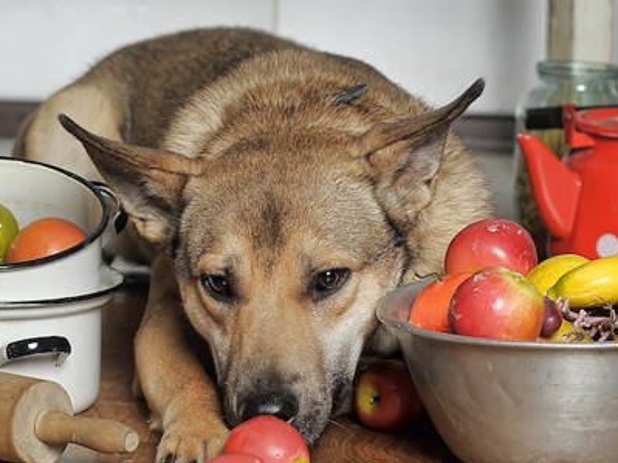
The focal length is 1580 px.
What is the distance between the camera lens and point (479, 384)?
2.62 metres

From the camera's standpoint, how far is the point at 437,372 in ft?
8.76

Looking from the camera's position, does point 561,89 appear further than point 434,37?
No

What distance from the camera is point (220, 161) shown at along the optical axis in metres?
3.03

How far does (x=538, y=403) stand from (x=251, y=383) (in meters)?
0.50

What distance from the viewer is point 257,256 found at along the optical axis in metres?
2.85

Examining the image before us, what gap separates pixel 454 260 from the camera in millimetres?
2980

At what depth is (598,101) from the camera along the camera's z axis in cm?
466

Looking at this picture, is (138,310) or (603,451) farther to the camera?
(138,310)

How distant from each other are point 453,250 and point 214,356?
49cm

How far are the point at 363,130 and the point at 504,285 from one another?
28.9 inches

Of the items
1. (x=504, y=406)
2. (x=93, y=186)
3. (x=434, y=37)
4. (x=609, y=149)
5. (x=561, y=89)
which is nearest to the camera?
(x=504, y=406)

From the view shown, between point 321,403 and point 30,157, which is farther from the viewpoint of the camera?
point 30,157

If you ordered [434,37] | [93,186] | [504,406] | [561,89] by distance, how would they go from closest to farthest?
[504,406]
[93,186]
[561,89]
[434,37]

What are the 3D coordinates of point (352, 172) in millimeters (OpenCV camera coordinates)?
(82, -111, 2990)

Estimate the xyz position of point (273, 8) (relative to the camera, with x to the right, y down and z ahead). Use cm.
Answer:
(-14, -89, 632)

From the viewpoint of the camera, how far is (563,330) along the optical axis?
2.71m

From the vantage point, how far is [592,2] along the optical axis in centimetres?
469

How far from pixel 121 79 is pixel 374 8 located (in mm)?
2223

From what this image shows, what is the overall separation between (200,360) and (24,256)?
42cm

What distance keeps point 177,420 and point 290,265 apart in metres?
0.35

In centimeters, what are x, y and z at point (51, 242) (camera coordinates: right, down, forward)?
(-50, 2, 305)

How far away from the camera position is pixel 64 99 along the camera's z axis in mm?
4262
